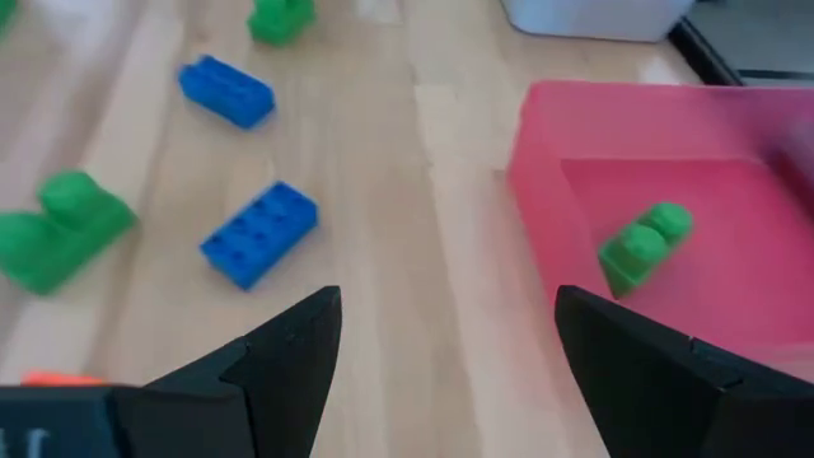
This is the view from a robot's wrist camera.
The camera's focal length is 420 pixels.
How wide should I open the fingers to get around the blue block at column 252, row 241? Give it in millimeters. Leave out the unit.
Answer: 33
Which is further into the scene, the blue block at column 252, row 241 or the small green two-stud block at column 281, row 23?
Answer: small green two-stud block
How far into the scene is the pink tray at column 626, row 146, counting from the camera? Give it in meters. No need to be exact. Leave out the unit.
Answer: 0.31
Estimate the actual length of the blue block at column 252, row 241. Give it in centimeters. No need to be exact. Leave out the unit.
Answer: 6
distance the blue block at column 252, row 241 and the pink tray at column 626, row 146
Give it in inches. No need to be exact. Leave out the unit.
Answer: 11
